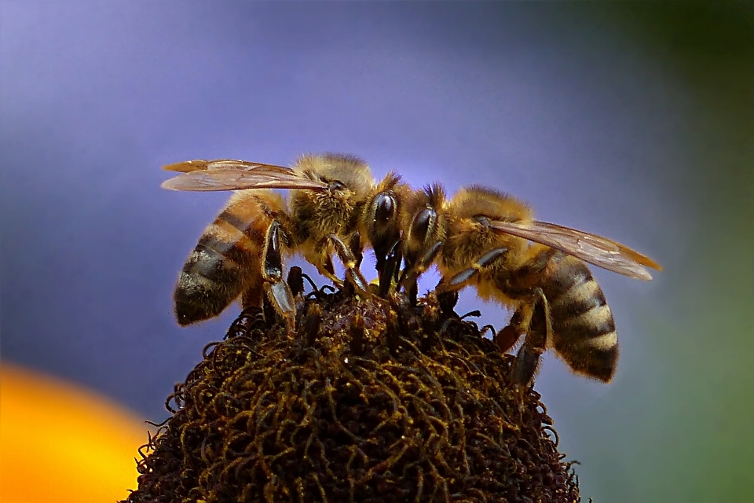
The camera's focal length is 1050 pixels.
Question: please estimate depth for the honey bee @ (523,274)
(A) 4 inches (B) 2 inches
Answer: B

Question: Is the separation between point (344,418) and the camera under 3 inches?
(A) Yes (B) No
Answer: A

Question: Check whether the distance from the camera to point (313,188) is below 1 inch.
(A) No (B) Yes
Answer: A

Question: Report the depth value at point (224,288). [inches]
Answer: 2 inches

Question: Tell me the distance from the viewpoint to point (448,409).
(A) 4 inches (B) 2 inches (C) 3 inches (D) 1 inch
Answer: B

